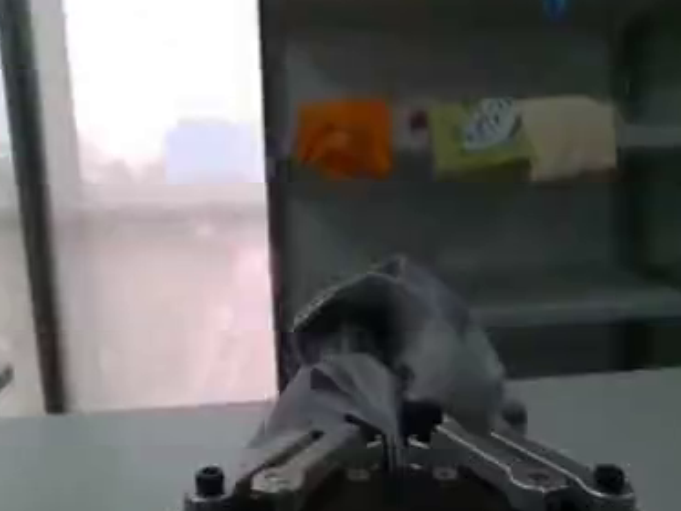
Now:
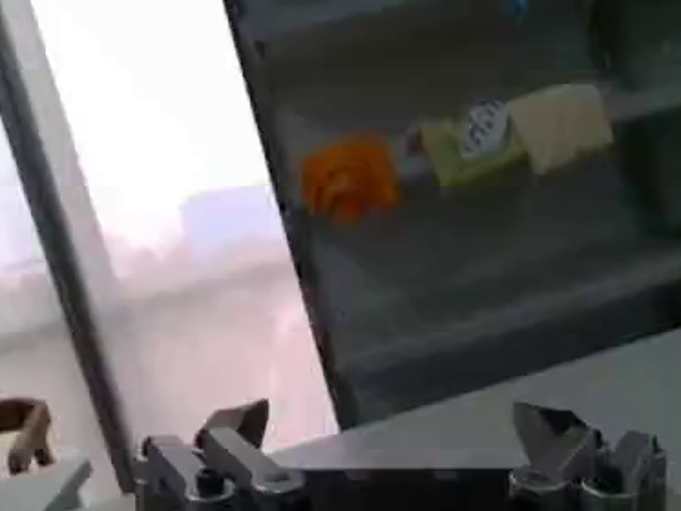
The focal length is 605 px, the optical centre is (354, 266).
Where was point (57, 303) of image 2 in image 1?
[15, 194]
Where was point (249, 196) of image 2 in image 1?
[237, 132]
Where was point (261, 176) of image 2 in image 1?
[254, 115]
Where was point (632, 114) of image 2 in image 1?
[640, 144]
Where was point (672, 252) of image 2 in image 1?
[642, 288]
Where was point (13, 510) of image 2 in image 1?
out of view
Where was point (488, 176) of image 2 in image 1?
[484, 170]
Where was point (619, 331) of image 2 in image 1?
[571, 351]
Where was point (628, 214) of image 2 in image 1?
[609, 240]
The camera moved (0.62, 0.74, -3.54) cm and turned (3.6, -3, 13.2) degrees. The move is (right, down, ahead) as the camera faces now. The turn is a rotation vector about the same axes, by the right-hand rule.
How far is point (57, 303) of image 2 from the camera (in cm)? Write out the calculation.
In image 1: (15, 194)
Lens distortion: small
Corrected for the turn = (15, 194) rotated by (-3.6, 3, -13.2) degrees = (53, 307)
Parallax in x = 53 - 57 = -4 px, too small to triangulate
Estimated depth ≈ 176.6 cm
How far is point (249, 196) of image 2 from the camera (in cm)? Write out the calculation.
In image 1: (237, 132)
Lens distortion: small
Corrected for the turn = (237, 132) rotated by (-3.6, 3, -13.2) degrees = (248, 198)
Parallax in y = 198 - 196 = 2 px, too small to triangulate
Estimated depth ≈ 173.8 cm
